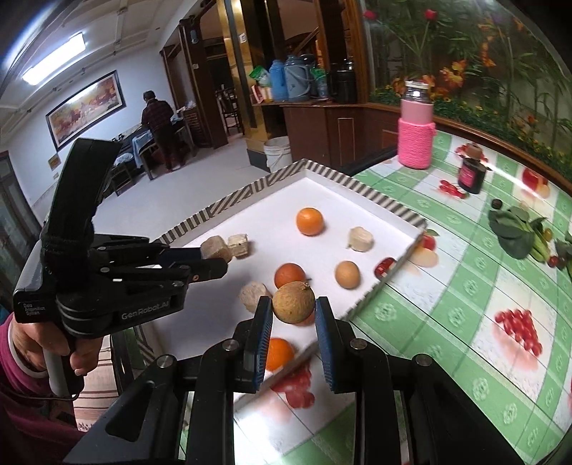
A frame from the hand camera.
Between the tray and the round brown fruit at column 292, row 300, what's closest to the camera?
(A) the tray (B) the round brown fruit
B
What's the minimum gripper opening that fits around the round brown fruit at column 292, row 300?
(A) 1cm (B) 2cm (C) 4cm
B
